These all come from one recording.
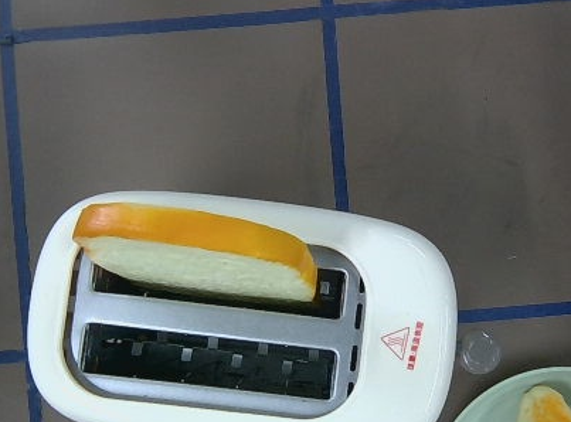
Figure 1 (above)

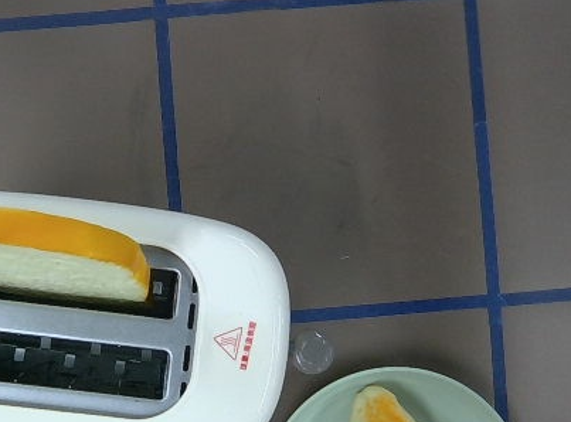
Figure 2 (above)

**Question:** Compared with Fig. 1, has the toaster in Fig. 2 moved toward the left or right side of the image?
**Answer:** left

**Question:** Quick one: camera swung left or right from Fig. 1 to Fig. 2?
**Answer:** right

